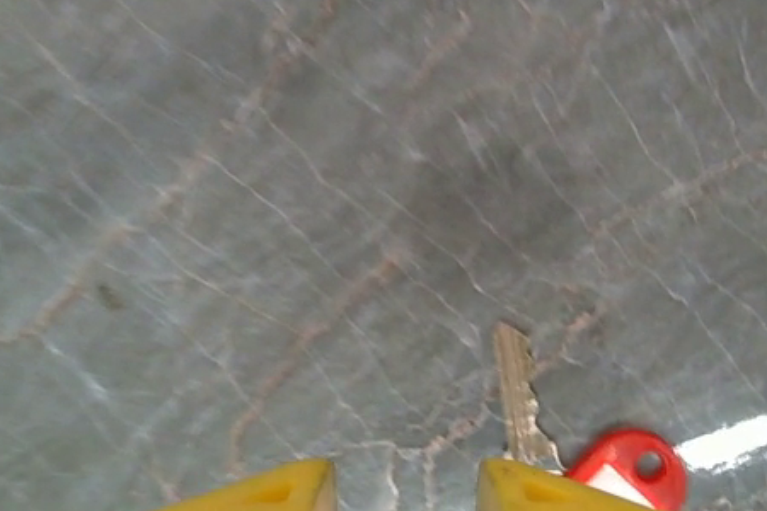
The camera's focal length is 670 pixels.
Q: At which pixel can you see a red-tagged key, and how far away, in meters? It may not be in the frame, in which case answer "not visible".
A: (629,469), 0.142m
